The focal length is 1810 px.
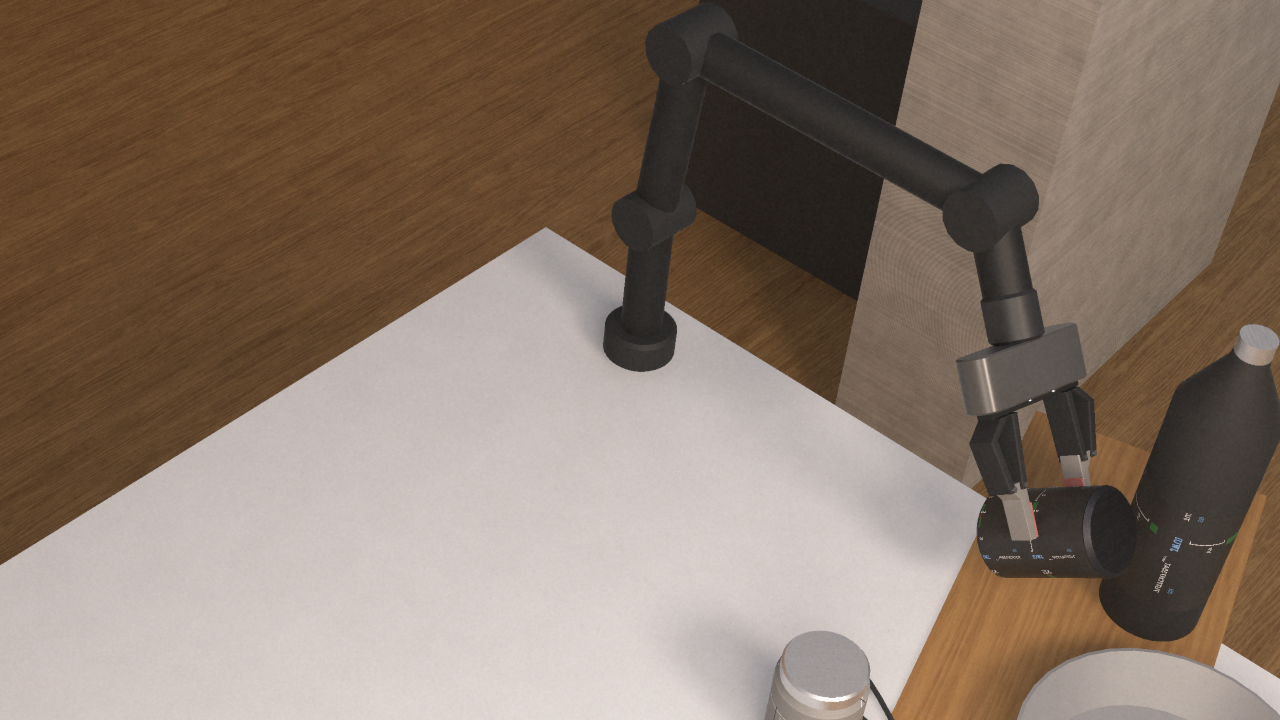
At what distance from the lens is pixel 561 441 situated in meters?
1.68

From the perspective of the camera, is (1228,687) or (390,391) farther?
(390,391)

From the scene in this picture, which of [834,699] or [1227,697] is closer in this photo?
[834,699]

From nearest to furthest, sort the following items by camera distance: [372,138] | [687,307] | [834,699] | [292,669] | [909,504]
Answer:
[834,699] → [292,669] → [909,504] → [687,307] → [372,138]

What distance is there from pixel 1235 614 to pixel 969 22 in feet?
3.40

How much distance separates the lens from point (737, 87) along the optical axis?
1.51 metres

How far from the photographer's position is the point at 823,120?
4.860ft

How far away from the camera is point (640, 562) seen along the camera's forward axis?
157.9cm

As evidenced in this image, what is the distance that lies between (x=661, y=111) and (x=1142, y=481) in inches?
20.16

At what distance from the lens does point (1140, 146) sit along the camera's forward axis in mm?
2742

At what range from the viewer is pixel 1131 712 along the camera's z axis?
149.4cm

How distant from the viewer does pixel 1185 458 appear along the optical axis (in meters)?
1.43

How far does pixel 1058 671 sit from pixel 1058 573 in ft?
0.27

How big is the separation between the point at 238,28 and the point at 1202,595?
9.059 ft

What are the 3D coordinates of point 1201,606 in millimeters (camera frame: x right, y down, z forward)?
(479, 210, 1545)

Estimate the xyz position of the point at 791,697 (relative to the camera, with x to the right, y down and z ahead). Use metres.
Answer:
(0.115, 0.256, 1.375)

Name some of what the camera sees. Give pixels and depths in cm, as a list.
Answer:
- can (1065, 534): 143.5 cm
- jar (819, 679): 137.0 cm

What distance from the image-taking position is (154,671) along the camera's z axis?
4.751ft
